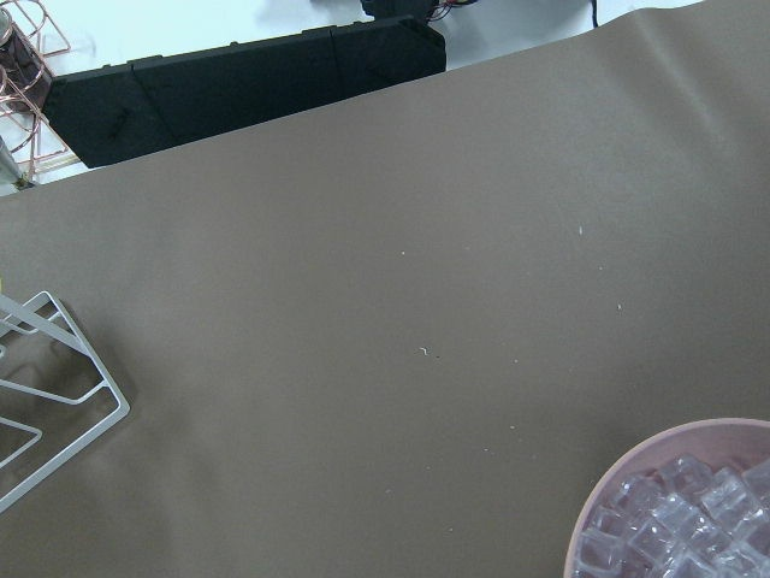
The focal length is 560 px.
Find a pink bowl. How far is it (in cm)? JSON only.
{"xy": [736, 442], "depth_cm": 32.0}
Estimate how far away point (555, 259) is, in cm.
45.3
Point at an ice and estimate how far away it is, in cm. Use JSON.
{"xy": [686, 476], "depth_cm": 33.7}
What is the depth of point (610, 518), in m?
0.328
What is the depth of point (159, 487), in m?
0.404
